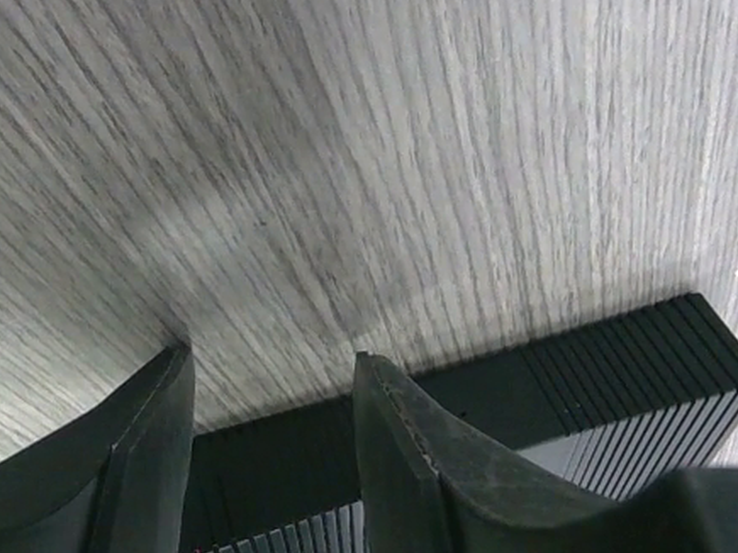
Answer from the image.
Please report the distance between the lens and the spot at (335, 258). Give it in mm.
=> The camera is 140 mm from the spot at (335, 258).
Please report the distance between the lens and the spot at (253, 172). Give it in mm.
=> The camera is 118 mm from the spot at (253, 172).
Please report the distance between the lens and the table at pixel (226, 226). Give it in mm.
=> The camera is 125 mm from the table at pixel (226, 226).
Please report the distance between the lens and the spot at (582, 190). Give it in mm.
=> The camera is 150 mm from the spot at (582, 190).
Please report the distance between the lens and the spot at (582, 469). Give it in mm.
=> The camera is 185 mm from the spot at (582, 469).
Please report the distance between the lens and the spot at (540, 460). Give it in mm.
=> The camera is 172 mm from the spot at (540, 460).
